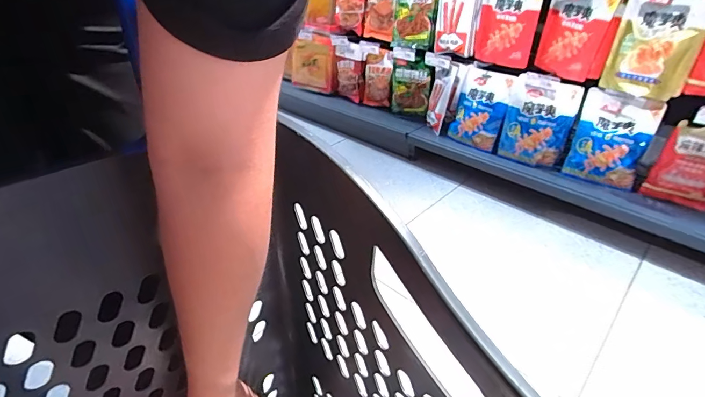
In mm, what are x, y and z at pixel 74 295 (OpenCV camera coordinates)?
(-225, 79, 317)

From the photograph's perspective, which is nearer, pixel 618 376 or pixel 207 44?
pixel 207 44

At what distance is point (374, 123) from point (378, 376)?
1414 mm

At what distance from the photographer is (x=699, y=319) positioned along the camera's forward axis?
1021 millimetres

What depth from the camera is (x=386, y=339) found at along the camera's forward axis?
347 millimetres

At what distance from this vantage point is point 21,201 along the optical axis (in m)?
0.28

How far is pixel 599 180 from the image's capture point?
120.8cm

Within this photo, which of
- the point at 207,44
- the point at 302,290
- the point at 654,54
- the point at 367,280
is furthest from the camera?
the point at 654,54

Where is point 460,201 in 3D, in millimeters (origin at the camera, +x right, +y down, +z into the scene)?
(391, 13, 1415)

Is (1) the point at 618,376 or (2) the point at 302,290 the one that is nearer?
(2) the point at 302,290

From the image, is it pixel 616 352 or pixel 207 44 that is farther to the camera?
pixel 616 352

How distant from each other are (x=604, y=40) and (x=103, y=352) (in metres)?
1.33

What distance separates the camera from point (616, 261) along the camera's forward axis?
1.10 meters

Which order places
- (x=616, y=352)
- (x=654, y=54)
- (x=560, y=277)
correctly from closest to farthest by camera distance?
(x=654, y=54) → (x=560, y=277) → (x=616, y=352)

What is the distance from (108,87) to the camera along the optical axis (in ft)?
1.18

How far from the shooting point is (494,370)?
257mm

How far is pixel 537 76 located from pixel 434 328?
43.48 inches

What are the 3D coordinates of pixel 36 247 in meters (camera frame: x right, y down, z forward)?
(-0.237, 0.037, 0.294)

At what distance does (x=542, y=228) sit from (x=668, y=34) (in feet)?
1.98

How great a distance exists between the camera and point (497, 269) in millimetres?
1337

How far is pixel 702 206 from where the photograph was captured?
105.6 cm

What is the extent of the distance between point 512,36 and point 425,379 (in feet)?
4.06

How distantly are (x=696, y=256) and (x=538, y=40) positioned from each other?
75.0 centimetres
